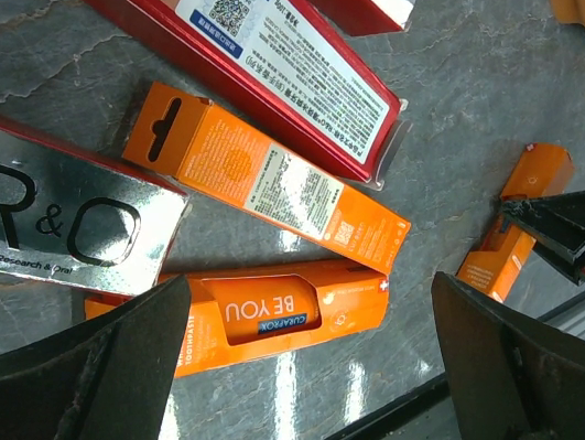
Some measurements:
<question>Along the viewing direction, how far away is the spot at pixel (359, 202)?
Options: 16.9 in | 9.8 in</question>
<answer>9.8 in</answer>
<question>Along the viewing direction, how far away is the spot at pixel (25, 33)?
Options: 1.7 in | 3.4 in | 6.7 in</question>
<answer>6.7 in</answer>
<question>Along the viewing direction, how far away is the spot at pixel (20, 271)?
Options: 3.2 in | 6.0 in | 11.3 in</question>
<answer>6.0 in</answer>
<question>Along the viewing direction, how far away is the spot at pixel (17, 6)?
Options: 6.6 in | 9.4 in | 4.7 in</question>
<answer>6.6 in</answer>
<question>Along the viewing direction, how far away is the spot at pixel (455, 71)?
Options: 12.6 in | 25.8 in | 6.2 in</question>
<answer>12.6 in</answer>
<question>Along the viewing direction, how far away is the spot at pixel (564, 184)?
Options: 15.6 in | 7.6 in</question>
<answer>15.6 in</answer>
